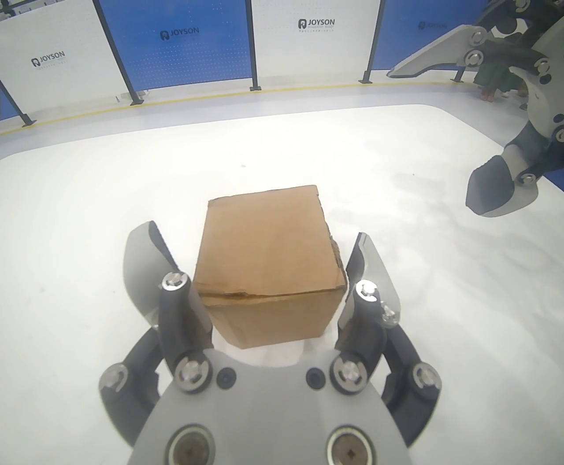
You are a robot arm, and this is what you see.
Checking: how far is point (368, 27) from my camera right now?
~213 cm
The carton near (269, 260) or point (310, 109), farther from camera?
point (310, 109)
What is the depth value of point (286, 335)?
~15 cm
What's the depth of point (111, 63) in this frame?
~220 cm
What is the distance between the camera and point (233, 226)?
~13 cm
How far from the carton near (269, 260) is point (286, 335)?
~7 cm
